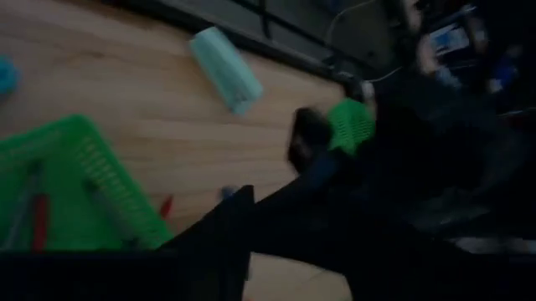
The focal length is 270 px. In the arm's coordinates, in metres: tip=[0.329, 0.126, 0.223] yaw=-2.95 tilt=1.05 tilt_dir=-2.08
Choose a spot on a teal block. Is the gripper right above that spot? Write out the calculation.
Teal block: at (224, 68)
Spot straight below the gripper: (101, 233)
Gap right in the image ≈ 0.091 m
Gap up in the image ≈ 0.219 m
Image right, in the arm's axes = (cos(yaw), sin(yaw)) = (cos(-2.95), sin(-2.95)) = (-0.982, -0.190)
Image up, in the arm's axes = (-sin(yaw), cos(yaw)) = (0.190, -0.982)
Move = gap right * image right + gap up * image up = 0.091 * (-0.982, -0.190) + 0.219 * (0.190, -0.982) = (-0.048, -0.232) m
Target = tip + move = (0.329, 0.126) + (-0.048, -0.232) = (0.281, -0.106) m
Length of the move = sqrt((-0.048)^2 + (-0.232)^2) = 0.237 m
Lined up (within 0.02 m)? 0.237 >= 0.02, so no
